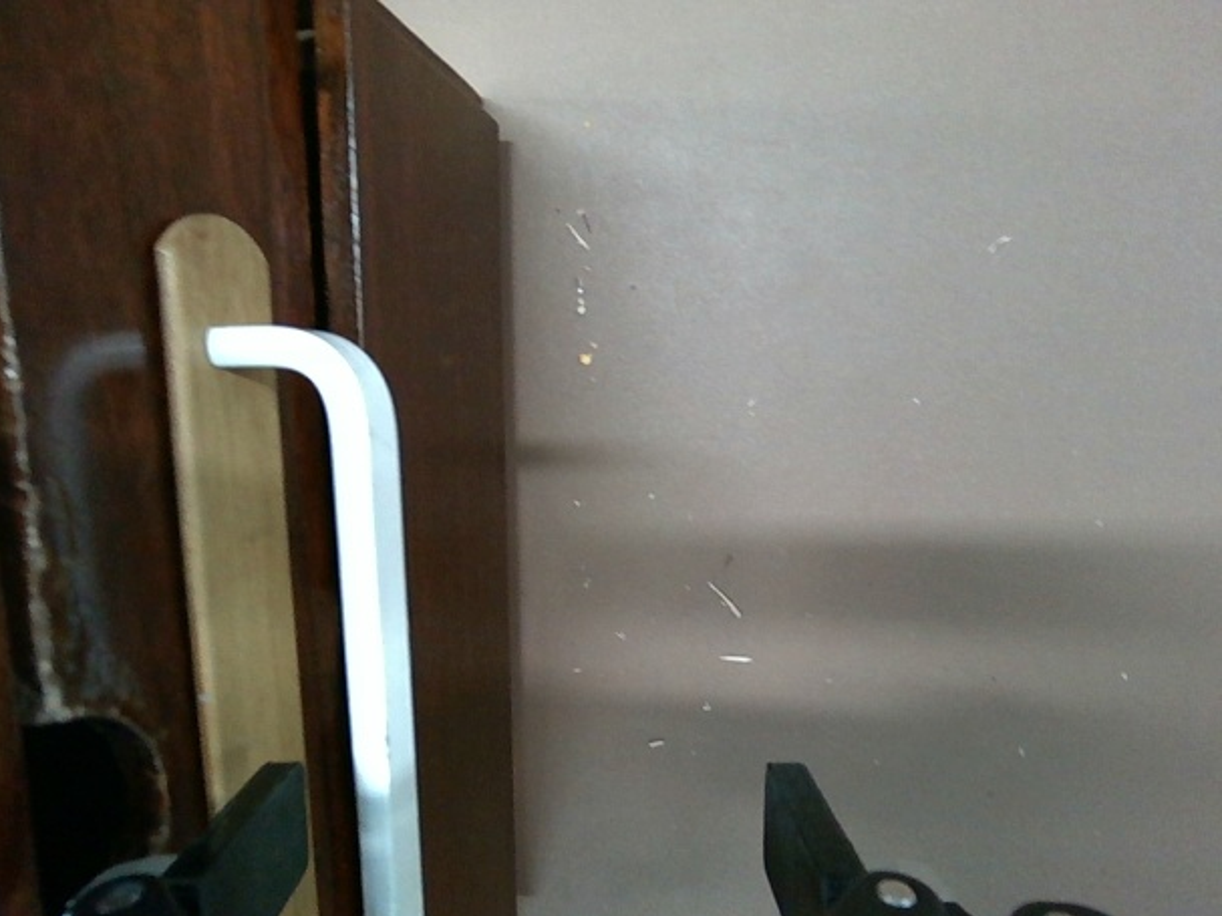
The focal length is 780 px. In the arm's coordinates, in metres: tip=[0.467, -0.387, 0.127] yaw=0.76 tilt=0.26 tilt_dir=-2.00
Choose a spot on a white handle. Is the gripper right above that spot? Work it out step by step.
White handle: pixel (369, 645)
Going straight down, the gripper lands at: (645, 587)
Error right in the image ≈ -0.028 m
Error up in the image ≈ 0.034 m (measured in the arm's xy plane; from this camera angle, the point appears below the landing spot)
Image right, in the arm's axes = (cos(yaw), sin(yaw)) = (cos(0.76), sin(0.76)) = (0.725, 0.689)
Image up, in the arm's axes = (-sin(yaw), cos(yaw)) = (-0.689, 0.725)
Move = error right · image right + error up · image up = -0.028 · (0.725, 0.689) + 0.034 · (-0.689, 0.725) = (-0.044, 0.005) m
Goal = tip + move = (0.467, -0.387) + (-0.044, 0.005) = (0.423, -0.382) m
Length of the move = √((-0.044)² + 0.005²) = 0.044 m
Lined up (within 0.02 m)? 0.044 ≥ 0.02, so no
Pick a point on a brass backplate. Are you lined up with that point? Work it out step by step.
Brass backplate: pixel (226, 582)
Going straight down, the gripper lands at: (645, 587)
Error right in the image ≈ -0.057 m
Error up in the image ≈ 0.046 m
Image right, in the arm's axes = (cos(yaw), sin(yaw)) = (cos(0.76), sin(0.76)) = (0.725, 0.689)
Image up, in the arm's axes = (-sin(yaw), cos(yaw)) = (-0.689, 0.725)
Move = error right · image right + error up · image up = -0.057 · (0.725, 0.689) + 0.046 · (-0.689, 0.725) = (-0.073, -0.006) m
Goal = tip + move = (0.467, -0.387) + (-0.073, -0.006) = (0.394, -0.393) m
Length of the move = √((-0.073)² + (-0.006)²) = 0.073 m
Lined up (within 0.02 m)? 0.073 ≥ 0.02, so no
